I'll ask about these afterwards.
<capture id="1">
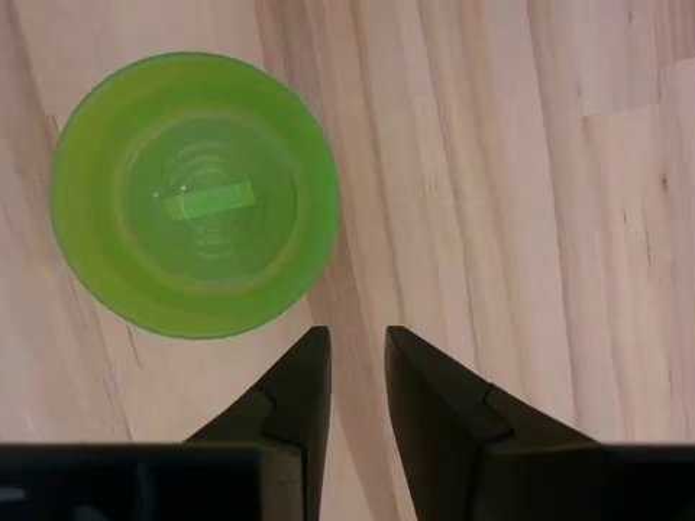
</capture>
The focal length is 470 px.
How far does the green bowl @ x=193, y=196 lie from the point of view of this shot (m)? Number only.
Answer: 0.231
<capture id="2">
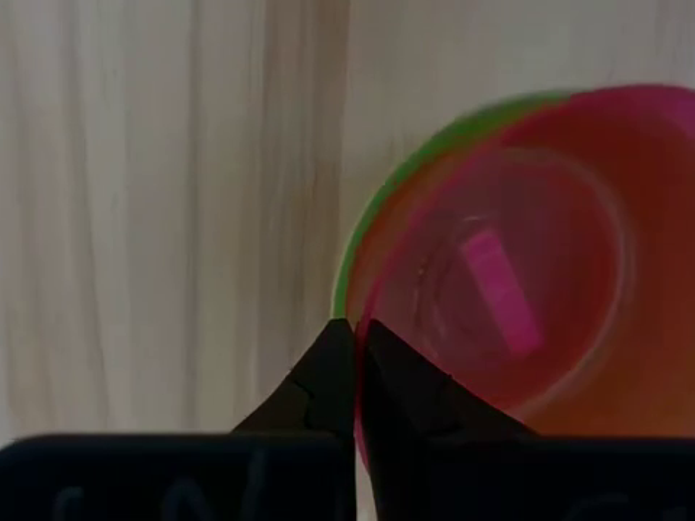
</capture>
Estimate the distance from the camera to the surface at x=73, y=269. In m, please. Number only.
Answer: 0.154
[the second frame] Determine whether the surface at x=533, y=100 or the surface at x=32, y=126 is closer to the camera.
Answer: surface at x=32, y=126
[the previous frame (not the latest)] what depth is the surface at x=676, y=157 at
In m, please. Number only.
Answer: 0.288
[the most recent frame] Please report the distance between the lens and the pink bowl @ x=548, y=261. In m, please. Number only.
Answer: 0.144
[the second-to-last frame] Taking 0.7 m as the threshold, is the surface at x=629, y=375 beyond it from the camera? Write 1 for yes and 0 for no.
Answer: 0
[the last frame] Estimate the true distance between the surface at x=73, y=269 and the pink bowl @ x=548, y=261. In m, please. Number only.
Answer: 0.154
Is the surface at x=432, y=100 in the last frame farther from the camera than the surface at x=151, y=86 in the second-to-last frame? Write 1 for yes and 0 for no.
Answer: 0
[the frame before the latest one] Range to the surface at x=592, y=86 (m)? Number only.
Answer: 0.274
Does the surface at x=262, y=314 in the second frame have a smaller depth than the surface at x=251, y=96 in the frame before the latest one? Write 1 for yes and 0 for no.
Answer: 1
